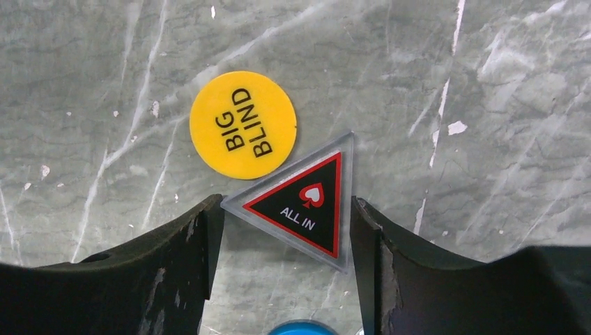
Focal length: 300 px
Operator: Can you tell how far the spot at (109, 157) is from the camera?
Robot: 150 millimetres
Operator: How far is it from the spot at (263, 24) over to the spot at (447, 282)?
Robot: 126 millimetres
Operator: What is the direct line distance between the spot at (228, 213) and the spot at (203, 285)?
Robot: 44 millimetres
